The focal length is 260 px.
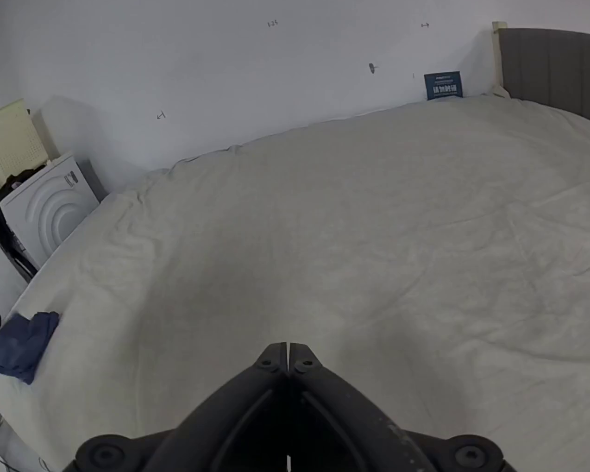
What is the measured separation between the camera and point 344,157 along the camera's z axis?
0.621 meters

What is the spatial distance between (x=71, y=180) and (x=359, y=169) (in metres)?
1.451

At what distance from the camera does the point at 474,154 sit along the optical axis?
0.461 metres

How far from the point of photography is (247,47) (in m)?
0.885

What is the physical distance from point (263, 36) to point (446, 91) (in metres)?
0.806

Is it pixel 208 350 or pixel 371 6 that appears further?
pixel 371 6

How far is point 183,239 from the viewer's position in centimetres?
51.9

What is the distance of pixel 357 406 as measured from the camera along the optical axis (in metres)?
0.064

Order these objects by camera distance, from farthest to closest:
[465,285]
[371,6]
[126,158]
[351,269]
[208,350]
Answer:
[126,158]
[371,6]
[351,269]
[208,350]
[465,285]

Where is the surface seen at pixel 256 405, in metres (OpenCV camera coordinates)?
(-0.011, 0.051, 0.068)

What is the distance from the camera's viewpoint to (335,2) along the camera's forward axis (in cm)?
74.7

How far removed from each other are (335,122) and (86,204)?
1.362 m

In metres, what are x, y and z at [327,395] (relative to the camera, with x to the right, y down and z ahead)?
(0.010, 0.048, 0.070)

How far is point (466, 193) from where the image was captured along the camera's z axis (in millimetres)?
378

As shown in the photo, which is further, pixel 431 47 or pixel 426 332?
pixel 431 47

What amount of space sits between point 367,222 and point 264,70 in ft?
2.913

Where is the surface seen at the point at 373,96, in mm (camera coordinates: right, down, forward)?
(328, -584, 971)

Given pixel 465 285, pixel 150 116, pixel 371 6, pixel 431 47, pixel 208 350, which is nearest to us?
pixel 465 285

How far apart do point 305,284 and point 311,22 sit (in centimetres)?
101.7

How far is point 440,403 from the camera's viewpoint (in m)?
0.180

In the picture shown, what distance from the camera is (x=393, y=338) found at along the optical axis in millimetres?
245

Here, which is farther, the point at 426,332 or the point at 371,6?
the point at 371,6

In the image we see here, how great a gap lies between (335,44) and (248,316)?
1037 millimetres
